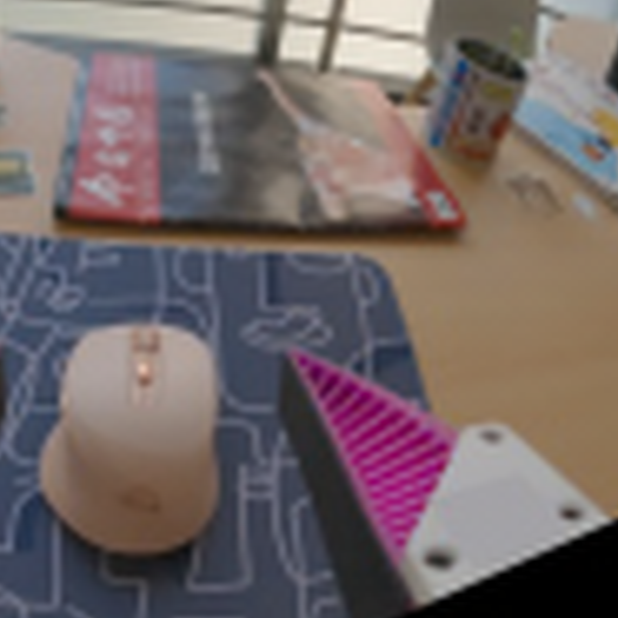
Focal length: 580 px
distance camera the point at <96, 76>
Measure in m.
about 0.416 m
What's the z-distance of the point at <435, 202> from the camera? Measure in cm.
about 41.4 cm
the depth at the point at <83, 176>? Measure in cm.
about 34.0 cm
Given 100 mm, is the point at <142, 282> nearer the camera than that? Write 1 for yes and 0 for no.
0
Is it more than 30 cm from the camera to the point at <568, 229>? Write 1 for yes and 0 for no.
1
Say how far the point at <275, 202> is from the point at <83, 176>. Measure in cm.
about 12.5 cm
